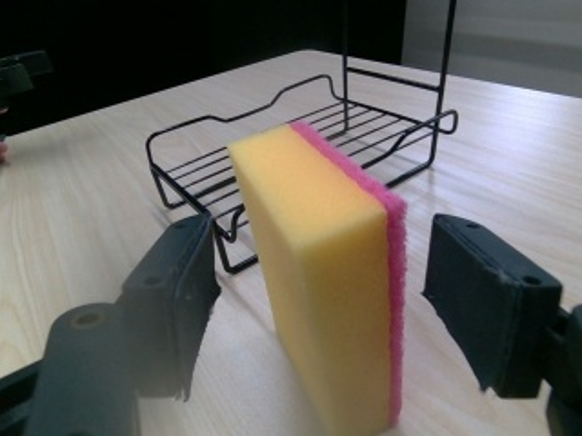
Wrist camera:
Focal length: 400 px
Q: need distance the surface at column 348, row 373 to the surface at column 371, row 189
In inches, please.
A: Roughly 2.5 inches.
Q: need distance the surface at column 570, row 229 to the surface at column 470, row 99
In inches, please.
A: Roughly 9.3 inches.
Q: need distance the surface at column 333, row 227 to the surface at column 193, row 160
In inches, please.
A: Roughly 12.4 inches.
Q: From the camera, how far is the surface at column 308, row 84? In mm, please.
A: The depth is 546 millimeters.
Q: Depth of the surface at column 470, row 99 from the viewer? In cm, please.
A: It's about 43.4 centimeters away.
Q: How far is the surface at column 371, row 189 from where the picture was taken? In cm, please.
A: It's about 10.6 centimeters away.
